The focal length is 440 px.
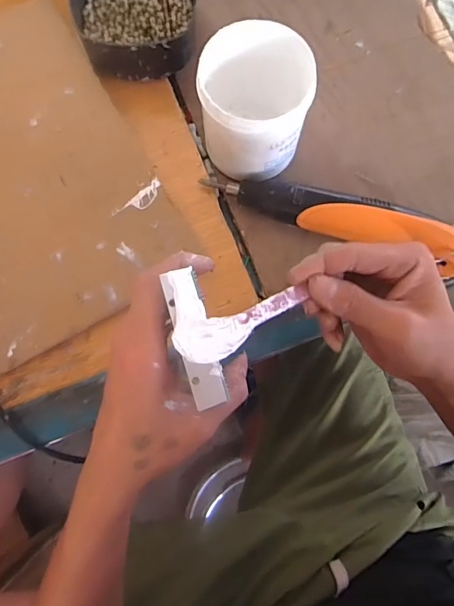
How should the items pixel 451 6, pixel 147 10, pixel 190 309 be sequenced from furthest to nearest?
pixel 451 6, pixel 147 10, pixel 190 309

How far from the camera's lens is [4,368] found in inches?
15.33

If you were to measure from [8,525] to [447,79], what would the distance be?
0.701 m

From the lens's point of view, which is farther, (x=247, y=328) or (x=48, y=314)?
(x=48, y=314)

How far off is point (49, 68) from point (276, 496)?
1.793ft

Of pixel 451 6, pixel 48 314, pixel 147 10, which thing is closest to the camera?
pixel 48 314

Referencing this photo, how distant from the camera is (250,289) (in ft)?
1.371

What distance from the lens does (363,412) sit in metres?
0.562

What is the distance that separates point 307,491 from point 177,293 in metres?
0.406

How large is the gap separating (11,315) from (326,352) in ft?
1.241

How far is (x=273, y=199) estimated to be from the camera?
0.409 m

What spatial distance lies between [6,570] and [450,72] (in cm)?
73.6

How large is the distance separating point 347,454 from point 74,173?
0.452 meters

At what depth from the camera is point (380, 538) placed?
48.5cm

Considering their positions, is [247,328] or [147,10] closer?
[247,328]

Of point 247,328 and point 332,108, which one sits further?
point 332,108

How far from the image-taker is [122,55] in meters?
0.421

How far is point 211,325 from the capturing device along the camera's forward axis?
25.1 cm

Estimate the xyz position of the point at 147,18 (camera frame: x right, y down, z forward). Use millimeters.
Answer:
(-83, -297, 460)

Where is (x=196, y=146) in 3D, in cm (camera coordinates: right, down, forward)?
(-3.1, -16.1, 45.3)

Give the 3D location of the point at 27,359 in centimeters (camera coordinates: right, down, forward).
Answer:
(-17.9, 5.1, 39.5)

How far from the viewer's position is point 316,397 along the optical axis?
0.591 metres

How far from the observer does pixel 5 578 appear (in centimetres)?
49.1
